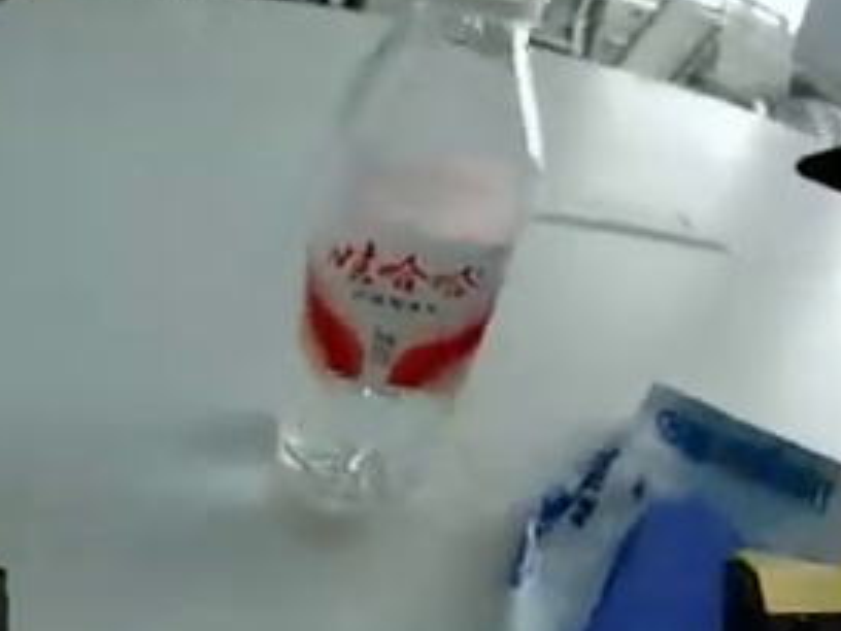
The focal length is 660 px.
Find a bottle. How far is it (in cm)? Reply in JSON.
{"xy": [437, 159], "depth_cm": 13.8}
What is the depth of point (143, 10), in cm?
73.2
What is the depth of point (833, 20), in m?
2.125
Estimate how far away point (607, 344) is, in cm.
31.6
